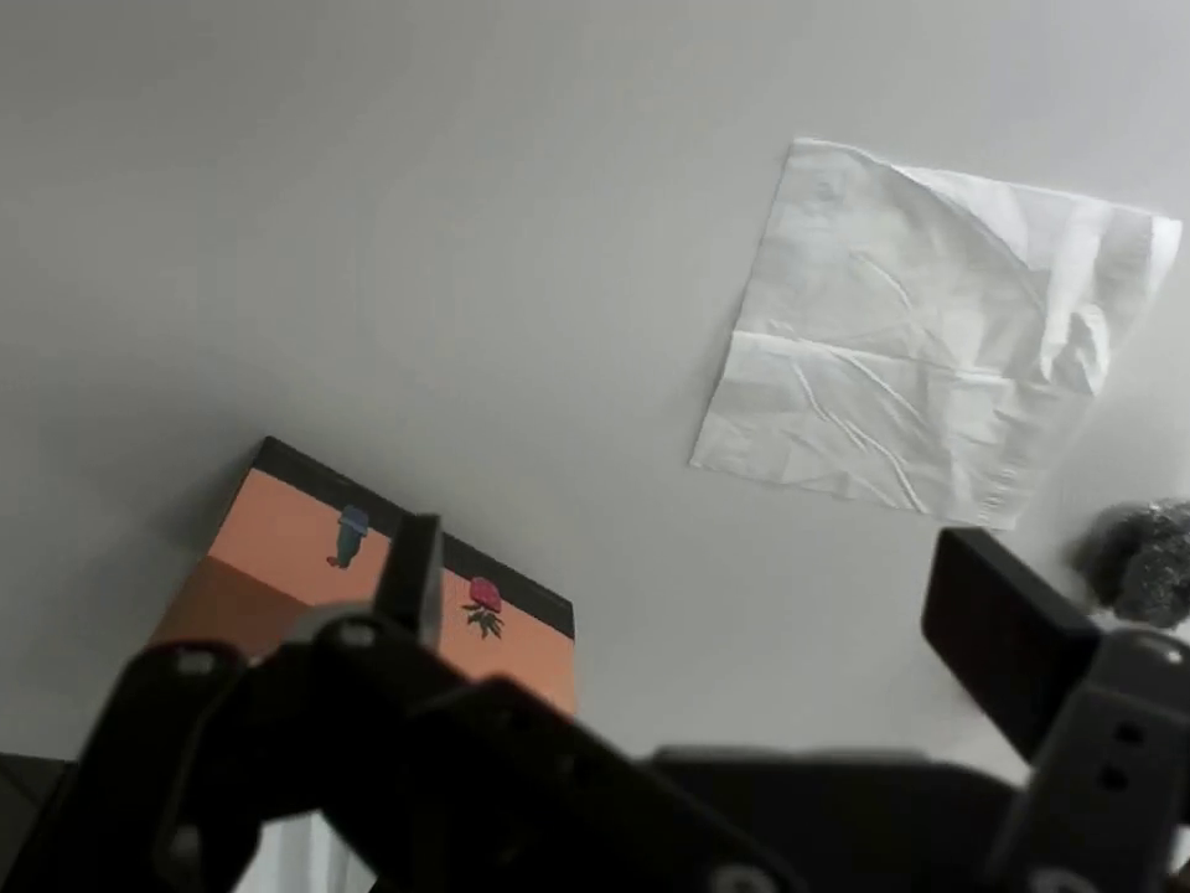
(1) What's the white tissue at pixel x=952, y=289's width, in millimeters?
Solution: Roughly 217 mm.
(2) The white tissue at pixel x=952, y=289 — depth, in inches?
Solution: Roughly 19.8 in.
